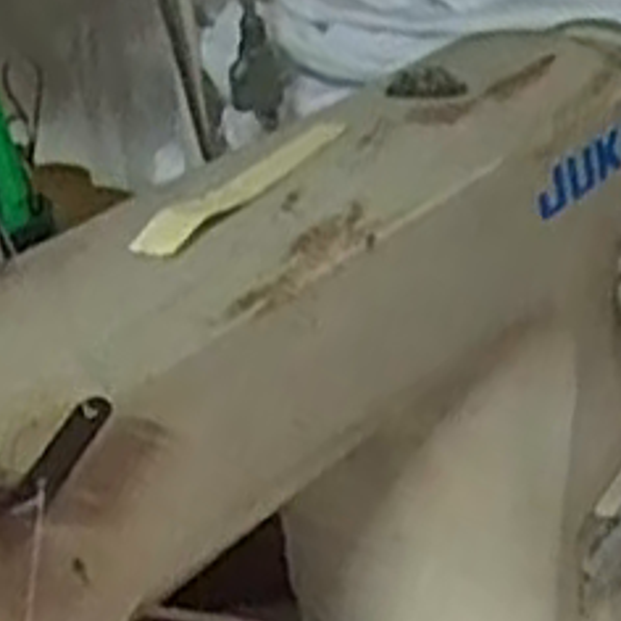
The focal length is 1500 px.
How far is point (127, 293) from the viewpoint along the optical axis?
0.354m

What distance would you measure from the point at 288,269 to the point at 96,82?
0.548 metres

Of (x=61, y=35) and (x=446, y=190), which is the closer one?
(x=446, y=190)

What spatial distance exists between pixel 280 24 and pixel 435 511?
1.257ft

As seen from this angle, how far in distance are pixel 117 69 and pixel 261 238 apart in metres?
0.552

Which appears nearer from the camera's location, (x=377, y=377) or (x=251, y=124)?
(x=377, y=377)

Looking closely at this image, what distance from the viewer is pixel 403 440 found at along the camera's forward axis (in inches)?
19.78

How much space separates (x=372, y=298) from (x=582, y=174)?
0.486 feet

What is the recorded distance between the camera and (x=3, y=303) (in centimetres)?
34.9

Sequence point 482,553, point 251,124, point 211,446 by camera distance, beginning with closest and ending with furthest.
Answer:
point 211,446
point 482,553
point 251,124

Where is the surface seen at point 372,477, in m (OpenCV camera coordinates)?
(0.021, 0.057, 0.518)

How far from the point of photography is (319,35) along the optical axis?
32.68 inches

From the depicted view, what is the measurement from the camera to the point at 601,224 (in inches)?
21.76

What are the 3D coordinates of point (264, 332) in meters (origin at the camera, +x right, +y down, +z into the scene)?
(-0.011, 0.005, 0.368)

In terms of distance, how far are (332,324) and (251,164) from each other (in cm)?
6.1

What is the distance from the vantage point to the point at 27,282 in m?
0.359

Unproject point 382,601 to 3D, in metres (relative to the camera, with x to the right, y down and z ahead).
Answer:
(0.026, 0.104, 0.546)

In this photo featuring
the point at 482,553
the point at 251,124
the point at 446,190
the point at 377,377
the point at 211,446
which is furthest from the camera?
the point at 251,124

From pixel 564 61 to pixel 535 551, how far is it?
0.180 m

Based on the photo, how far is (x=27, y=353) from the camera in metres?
0.327

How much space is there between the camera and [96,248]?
377mm

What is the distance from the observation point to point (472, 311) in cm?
46.2
